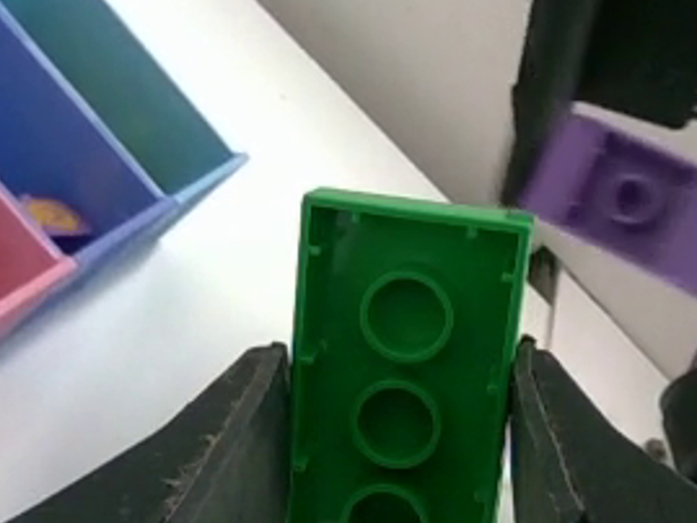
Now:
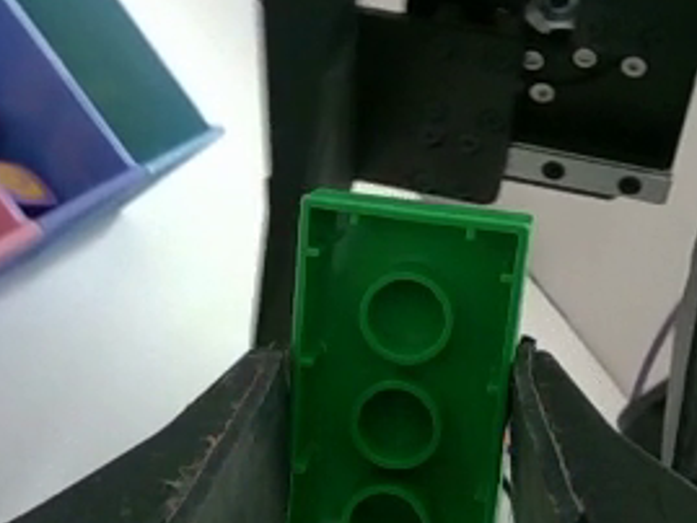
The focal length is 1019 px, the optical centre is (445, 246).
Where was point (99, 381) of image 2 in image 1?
[147, 406]
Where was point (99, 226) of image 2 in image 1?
[137, 258]
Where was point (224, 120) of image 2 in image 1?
[248, 147]
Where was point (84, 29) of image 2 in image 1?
[109, 73]
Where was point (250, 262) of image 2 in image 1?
[286, 283]
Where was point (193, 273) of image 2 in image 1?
[231, 297]
